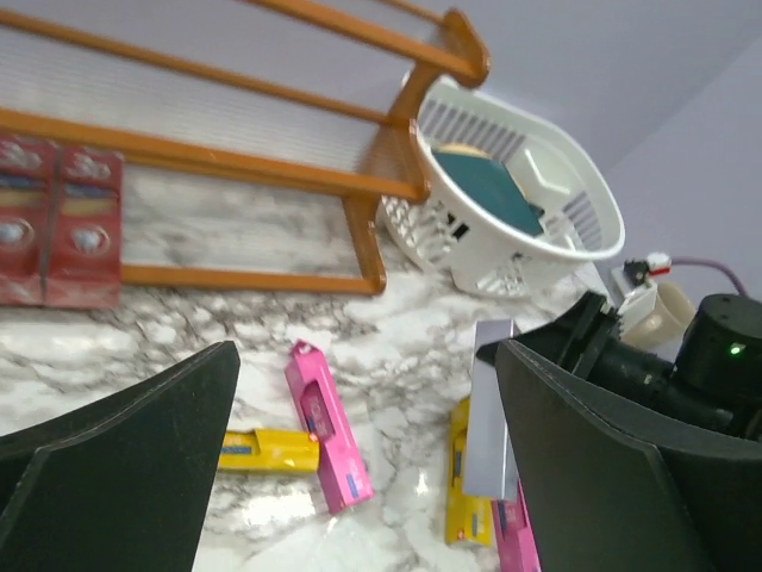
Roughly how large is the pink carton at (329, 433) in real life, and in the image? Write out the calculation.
Physical size: about 17.6 cm
Edges: (299, 341), (352, 504)
Size in the image = sqrt((352 - 299)^2 + (504 - 341)^2) = 171 px
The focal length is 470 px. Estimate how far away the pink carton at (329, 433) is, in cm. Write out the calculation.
Depth = focal length * physical size / size in the image = 470 * 17.6 / 171 = 48.4 cm
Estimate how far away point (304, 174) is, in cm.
46.7
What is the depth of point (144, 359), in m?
0.452
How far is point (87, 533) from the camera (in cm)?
7.5
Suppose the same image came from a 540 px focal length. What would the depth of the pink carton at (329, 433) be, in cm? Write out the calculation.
Depth = focal length * physical size / size in the image = 540 * 17.6 / 171 = 55.6 cm
